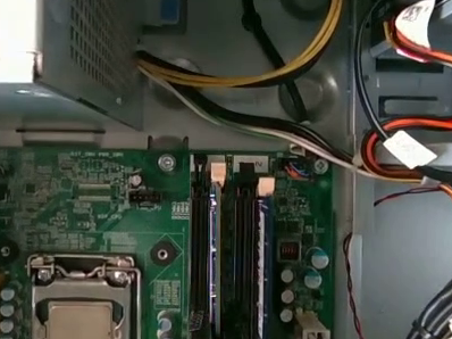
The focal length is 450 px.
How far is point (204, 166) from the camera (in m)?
0.208
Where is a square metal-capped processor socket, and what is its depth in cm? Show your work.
Pixel: (88, 321)
Opposite edges: (45, 336), (113, 336)
Size in the image = 113 - 45 = 68 px
Actual size ≈ 3.1 cm
Distance = focal length · actual size / size in the image = 450 · 3.1 / 68 = 20.5 cm
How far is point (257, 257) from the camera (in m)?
0.198
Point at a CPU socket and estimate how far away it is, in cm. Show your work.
Pixel: (84, 295)
Opposite edges: (32, 323), (136, 319)
Size in the image = √((136 - 32)² + (323 - 319)²) = 104 px
Actual size ≈ 4.9 cm
Distance = focal length · actual size / size in the image = 450 · 4.9 / 104 = 21.2 cm
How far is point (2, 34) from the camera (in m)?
0.073
